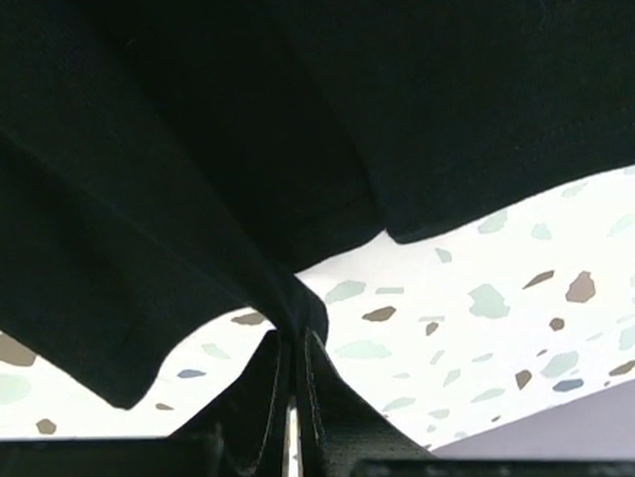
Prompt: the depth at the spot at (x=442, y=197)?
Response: 16.8cm

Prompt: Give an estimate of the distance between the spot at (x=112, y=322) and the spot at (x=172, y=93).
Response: 7.5cm

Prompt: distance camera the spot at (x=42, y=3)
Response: 11.2cm

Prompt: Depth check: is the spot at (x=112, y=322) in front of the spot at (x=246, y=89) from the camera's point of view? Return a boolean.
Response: false

